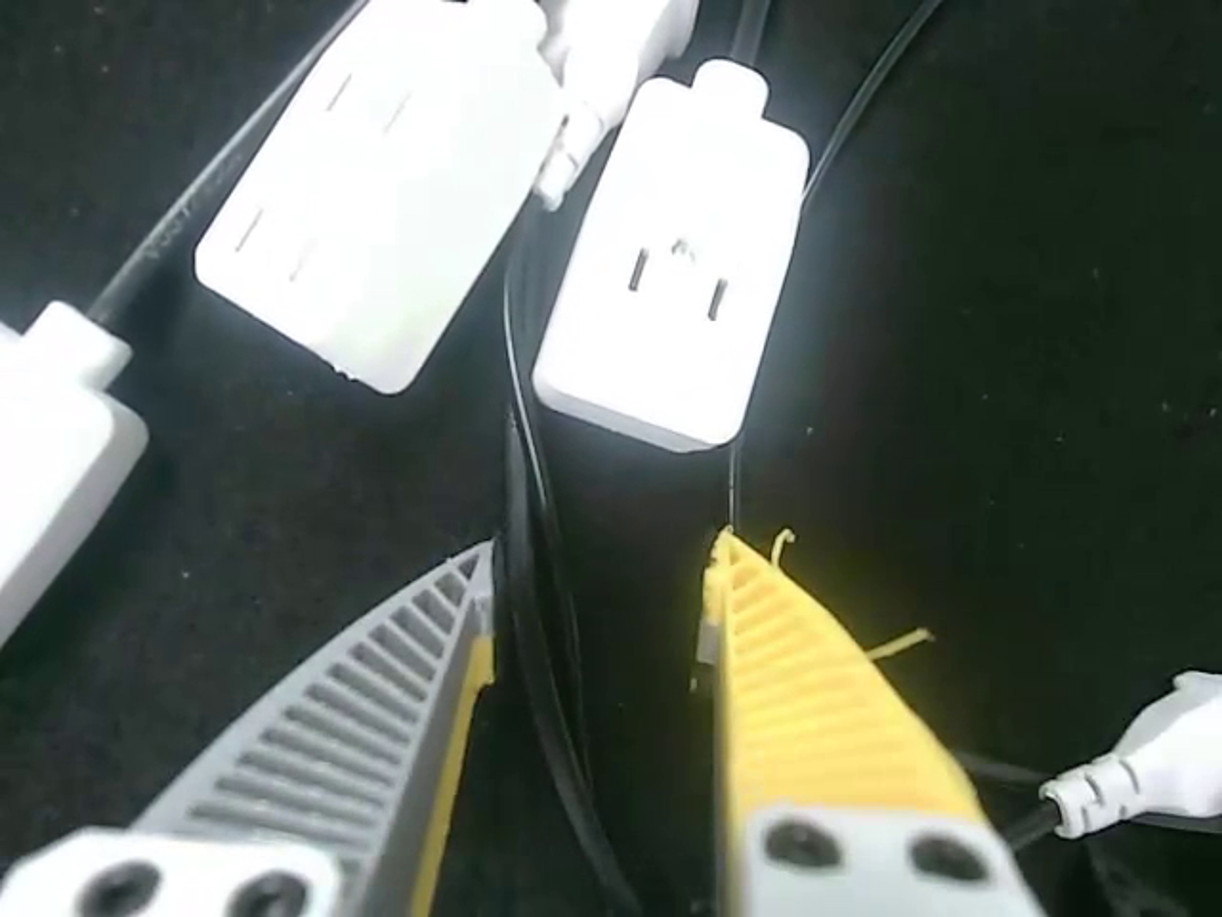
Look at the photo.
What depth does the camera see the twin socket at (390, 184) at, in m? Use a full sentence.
Along the camera's viewing axis, the twin socket at (390, 184) is 0.117 m out.
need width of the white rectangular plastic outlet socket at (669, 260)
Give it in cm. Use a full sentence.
In reality, the white rectangular plastic outlet socket at (669, 260) is 3.1 cm wide.
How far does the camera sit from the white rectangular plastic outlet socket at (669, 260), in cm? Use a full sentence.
The white rectangular plastic outlet socket at (669, 260) is at a depth of 12.6 cm.
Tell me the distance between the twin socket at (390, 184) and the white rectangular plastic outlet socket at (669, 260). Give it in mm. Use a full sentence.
The estimated distance from the white rectangular plastic outlet socket at (669, 260) to the twin socket at (390, 184) is 40 mm.
